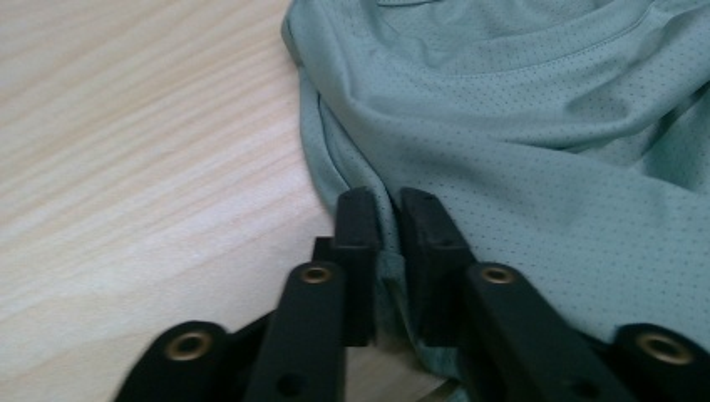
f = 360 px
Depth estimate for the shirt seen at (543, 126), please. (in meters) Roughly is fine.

0.11 meters

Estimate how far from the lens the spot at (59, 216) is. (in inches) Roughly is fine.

5 inches

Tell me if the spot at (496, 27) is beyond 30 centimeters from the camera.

No

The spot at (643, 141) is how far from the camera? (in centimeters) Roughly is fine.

12 centimeters

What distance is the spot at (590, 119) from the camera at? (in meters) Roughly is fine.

0.12 meters

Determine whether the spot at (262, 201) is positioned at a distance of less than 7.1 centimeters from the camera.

No

